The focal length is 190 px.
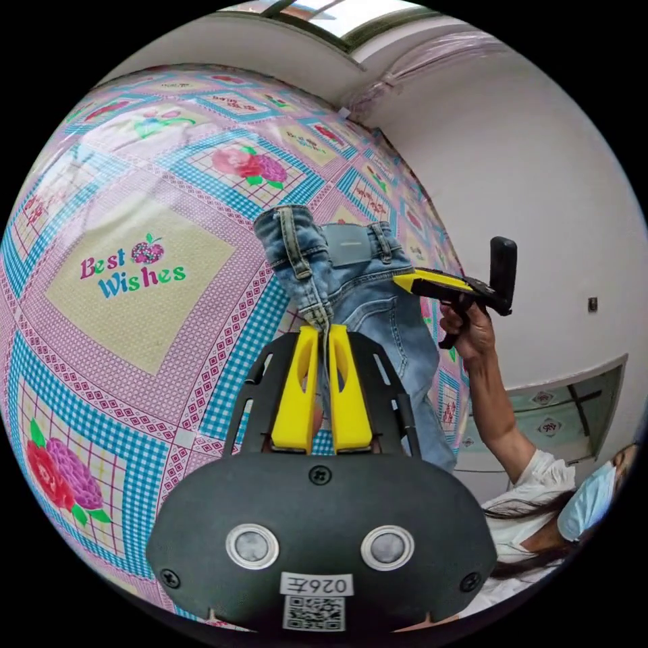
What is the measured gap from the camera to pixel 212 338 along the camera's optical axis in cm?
18.1

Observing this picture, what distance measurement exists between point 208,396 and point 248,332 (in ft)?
0.28

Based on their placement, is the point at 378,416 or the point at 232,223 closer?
the point at 378,416

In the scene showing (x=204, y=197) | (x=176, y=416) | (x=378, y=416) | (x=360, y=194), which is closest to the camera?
(x=378, y=416)

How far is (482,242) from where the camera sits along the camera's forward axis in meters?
0.90

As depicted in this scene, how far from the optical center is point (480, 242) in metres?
0.92

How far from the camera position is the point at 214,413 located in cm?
16.6

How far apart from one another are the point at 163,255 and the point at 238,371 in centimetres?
16.0

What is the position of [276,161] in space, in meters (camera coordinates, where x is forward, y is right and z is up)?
(0.290, -0.103, 0.345)

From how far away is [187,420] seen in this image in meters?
0.15

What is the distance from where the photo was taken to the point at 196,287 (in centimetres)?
17.8

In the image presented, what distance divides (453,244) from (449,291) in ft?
4.11

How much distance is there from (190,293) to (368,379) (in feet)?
0.66

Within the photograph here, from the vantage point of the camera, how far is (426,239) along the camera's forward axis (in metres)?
0.75

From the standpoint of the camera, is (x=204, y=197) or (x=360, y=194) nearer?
(x=204, y=197)

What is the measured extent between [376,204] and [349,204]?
0.559ft

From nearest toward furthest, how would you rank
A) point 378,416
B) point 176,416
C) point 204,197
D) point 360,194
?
point 378,416, point 176,416, point 204,197, point 360,194

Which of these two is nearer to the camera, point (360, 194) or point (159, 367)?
point (159, 367)

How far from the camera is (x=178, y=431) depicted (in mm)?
137

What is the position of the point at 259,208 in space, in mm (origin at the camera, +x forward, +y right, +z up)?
(249, -104, 188)

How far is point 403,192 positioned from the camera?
2.553ft

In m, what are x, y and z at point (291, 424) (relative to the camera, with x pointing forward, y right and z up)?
(0.067, -0.013, -0.037)

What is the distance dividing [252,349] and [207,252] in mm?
130
